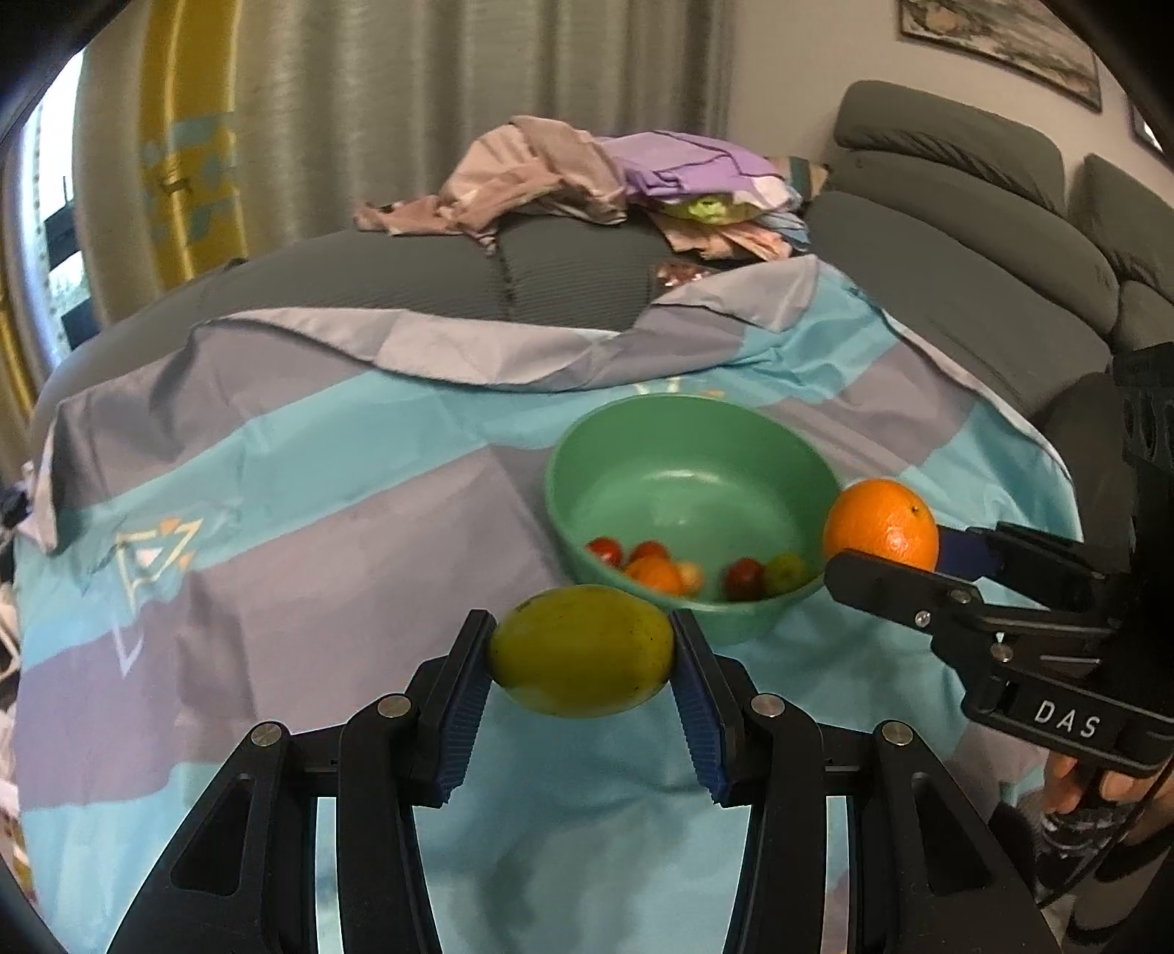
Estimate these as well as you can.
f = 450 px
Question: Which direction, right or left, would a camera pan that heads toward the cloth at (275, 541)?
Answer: left

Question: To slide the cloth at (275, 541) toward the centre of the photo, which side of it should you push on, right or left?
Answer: left

